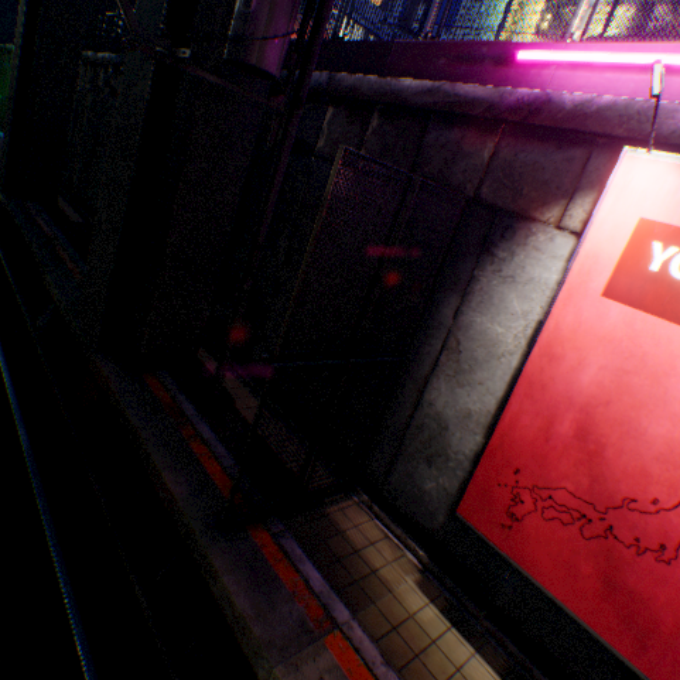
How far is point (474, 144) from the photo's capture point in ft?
19.8

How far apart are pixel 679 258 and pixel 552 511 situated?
8.98 feet

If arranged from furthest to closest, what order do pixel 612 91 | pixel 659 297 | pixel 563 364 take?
pixel 612 91 → pixel 563 364 → pixel 659 297

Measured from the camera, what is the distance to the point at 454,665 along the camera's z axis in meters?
5.43

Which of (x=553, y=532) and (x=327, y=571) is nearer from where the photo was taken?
(x=553, y=532)

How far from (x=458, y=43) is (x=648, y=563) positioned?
693cm

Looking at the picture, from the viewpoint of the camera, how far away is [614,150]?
4.90m

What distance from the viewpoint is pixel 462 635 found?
5.83 meters

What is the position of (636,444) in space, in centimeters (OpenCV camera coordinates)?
(272, 93, 433)

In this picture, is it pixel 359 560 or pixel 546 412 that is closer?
pixel 546 412

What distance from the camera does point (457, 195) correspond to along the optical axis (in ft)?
19.3

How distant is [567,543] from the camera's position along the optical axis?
15.7 feet

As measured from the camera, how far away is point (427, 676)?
5.19m

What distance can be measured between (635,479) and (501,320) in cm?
227

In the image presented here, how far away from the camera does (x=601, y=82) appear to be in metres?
5.27

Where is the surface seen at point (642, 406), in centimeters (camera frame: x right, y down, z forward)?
(276, 58, 429)

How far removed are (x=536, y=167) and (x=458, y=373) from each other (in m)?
2.84

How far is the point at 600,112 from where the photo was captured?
4826 mm

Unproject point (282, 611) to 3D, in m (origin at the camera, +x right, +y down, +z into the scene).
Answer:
(-0.65, 2.97, 5.28)

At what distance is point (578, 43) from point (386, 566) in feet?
23.6

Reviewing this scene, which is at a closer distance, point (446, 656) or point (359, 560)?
point (446, 656)

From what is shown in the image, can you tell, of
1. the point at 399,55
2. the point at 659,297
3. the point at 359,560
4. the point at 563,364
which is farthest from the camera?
the point at 399,55

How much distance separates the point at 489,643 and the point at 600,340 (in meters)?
3.96
